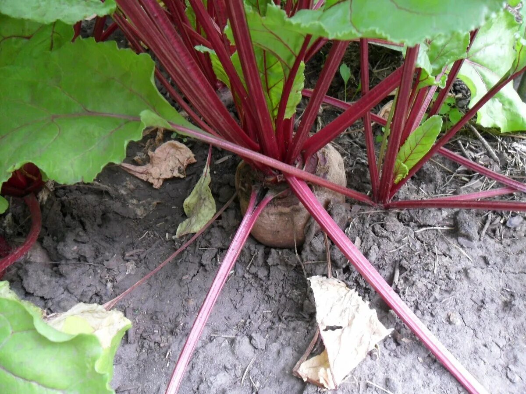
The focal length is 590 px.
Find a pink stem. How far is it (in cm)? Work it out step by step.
Location: (367, 119)
Edges: (361, 39), (375, 199)
Apparent span = √((375 - 361)² + (199 - 39)²) = 161 px
Actual span ≈ 15.2 cm
Depth = focal length · actual span / apparent span = 590 · 15.2 / 161 = 55.7 cm
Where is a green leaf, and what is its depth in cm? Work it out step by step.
Location: (273, 54)
Edges: (262, 3), (289, 117)
Apparent span = √((289 - 262)² + (117 - 3)²) = 117 px
Actual span ≈ 9.0 cm
Depth = focal length · actual span / apparent span = 590 · 9.0 / 117 = 45.4 cm
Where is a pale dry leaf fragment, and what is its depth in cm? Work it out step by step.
Location: (341, 331)
Edges: (335, 388), (345, 285)
Apparent span = √((345 - 335)² + (388 - 285)²) = 103 px
Actual span ≈ 8.6 cm
Depth = focal length · actual span / apparent span = 590 · 8.6 / 103 = 49.3 cm
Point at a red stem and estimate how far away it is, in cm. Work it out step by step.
Location: (274, 163)
Edges: (171, 124), (375, 205)
Apparent span = √((375 - 171)² + (205 - 124)²) = 219 px
Actual span ≈ 18.5 cm
Depth = focal length · actual span / apparent span = 590 · 18.5 / 219 = 49.8 cm
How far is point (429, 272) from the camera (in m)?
0.535
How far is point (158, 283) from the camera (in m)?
0.571
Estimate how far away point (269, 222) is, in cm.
56.1
